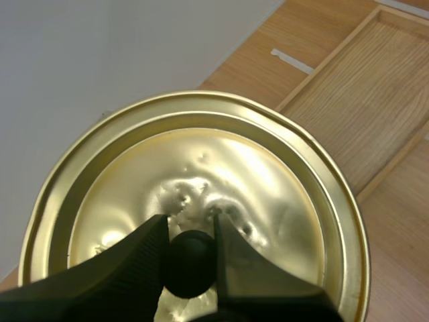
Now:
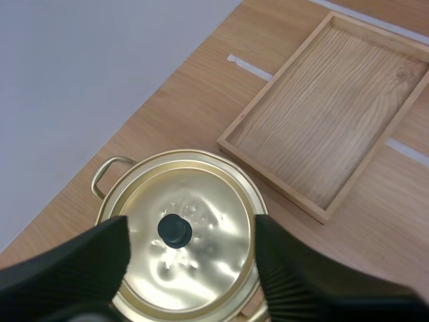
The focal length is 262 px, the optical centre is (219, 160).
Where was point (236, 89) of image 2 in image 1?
[278, 81]
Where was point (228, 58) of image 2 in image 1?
[272, 52]
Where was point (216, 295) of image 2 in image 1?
hidden
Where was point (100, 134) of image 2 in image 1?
hidden
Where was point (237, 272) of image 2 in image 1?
[267, 241]
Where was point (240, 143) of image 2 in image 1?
hidden
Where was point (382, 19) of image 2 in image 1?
out of view
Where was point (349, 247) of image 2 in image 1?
[377, 234]
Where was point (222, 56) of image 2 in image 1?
[266, 50]
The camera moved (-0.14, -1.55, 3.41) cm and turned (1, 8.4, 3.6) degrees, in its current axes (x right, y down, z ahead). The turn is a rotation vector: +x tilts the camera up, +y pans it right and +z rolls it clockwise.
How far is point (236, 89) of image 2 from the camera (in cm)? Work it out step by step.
Match in image 1: (278, 81)
Lens distortion: small
With the camera's turn undone = (278, 81) rotated by (-1, -8.4, -3.6) degrees = (234, 85)
Parallax in y = 85 − 89 = -4 px, too small to triangulate
Depth by eye ≈ 38.2 cm
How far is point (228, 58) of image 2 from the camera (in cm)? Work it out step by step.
Match in image 1: (272, 52)
Lens distortion: small
With the camera's turn undone = (272, 52) rotated by (-1, -8.4, -3.6) degrees = (226, 57)
Parallax in x = 226 − 228 = -2 px, too small to triangulate
Depth by eye ≈ 40.4 cm
